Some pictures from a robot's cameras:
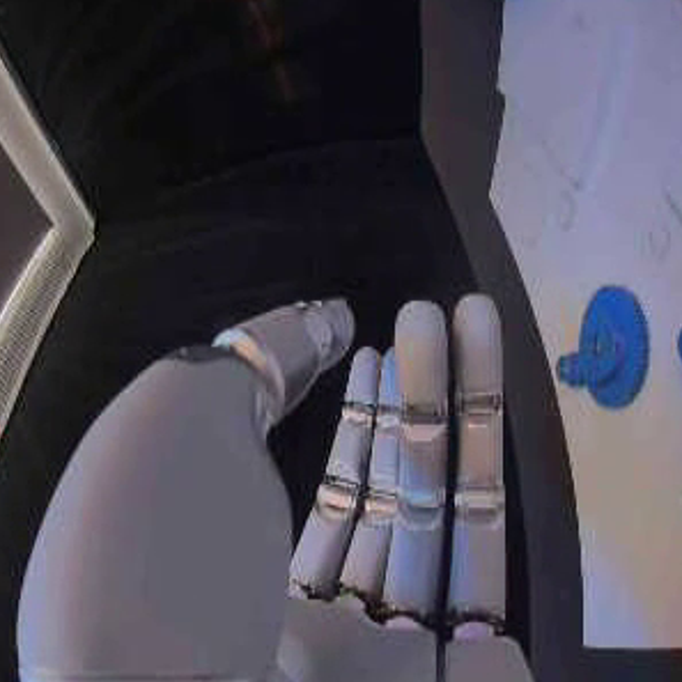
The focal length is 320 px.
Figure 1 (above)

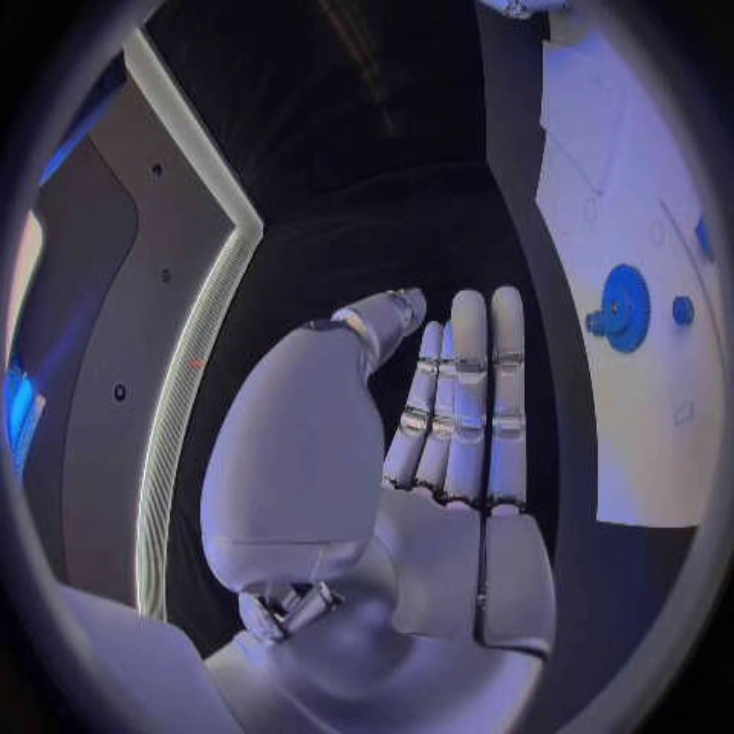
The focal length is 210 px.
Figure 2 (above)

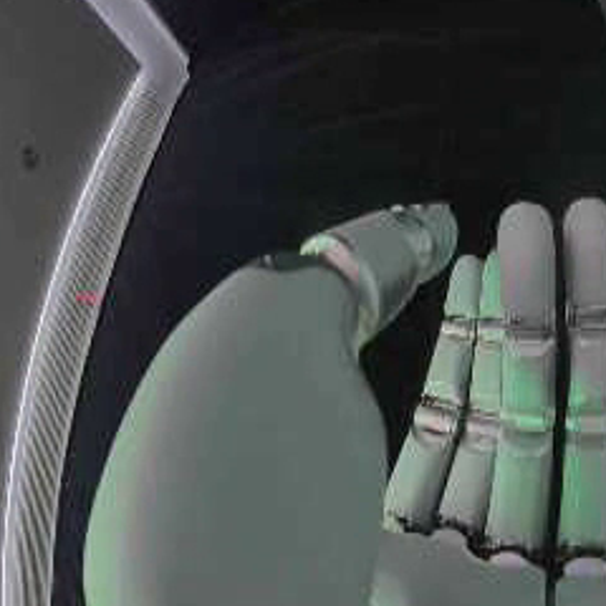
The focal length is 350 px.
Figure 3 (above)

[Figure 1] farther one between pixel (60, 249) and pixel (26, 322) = pixel (60, 249)
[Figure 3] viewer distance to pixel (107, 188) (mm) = 1356
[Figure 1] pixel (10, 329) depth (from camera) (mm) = 859
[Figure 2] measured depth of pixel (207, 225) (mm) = 1083
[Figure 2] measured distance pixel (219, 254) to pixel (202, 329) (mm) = 451
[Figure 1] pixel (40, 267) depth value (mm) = 987
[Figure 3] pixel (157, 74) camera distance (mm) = 1381
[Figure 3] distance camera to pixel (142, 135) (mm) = 1390
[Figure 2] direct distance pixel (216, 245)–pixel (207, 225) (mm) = 147
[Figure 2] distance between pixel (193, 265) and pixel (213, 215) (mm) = 335
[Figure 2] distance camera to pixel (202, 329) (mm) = 1145
